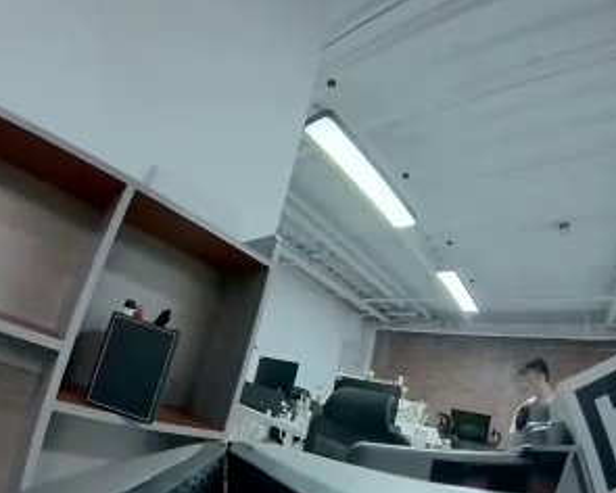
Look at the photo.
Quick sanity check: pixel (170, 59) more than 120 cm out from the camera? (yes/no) No
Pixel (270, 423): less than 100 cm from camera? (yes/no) No
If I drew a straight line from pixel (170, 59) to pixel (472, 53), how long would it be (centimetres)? About 177.9 cm
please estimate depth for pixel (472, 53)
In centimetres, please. About 166.1 cm
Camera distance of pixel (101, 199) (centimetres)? About 38.4 cm
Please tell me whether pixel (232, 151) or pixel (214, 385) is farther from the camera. Pixel (232, 151)
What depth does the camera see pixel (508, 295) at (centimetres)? About 425.3 cm
